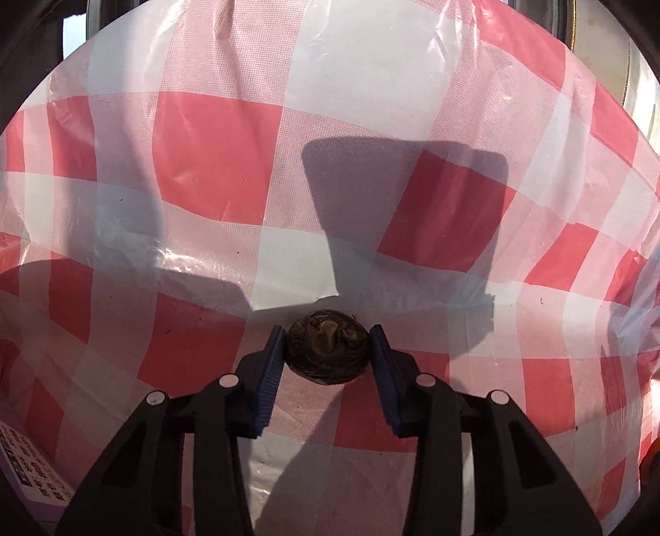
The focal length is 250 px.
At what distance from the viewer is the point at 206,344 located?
0.397 ft

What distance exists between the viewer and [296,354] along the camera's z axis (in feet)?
0.354

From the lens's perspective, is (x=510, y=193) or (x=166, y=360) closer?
(x=510, y=193)

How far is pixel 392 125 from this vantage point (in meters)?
0.077

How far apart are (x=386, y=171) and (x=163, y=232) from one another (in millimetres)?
108

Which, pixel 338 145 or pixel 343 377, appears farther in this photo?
pixel 343 377

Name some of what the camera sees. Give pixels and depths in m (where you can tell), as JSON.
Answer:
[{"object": "dark round fruit", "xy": [328, 347], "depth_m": 0.105}, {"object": "printed card", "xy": [29, 466]}]

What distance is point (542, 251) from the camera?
0.364ft

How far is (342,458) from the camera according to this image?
0.092 m

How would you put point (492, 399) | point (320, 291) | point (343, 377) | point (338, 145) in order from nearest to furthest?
point (492, 399) → point (338, 145) → point (343, 377) → point (320, 291)

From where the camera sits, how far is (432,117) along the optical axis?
0.073 meters

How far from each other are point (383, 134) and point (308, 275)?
7.4cm

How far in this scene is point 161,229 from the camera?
10.6 centimetres

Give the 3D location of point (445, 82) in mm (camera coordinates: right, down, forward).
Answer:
(40, -65, 62)

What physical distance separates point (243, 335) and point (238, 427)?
6.8 cm

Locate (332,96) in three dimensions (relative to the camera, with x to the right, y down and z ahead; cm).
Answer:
(0.1, -5.9, 7.1)

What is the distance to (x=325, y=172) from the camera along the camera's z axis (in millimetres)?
92

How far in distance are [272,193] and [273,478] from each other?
0.410 ft
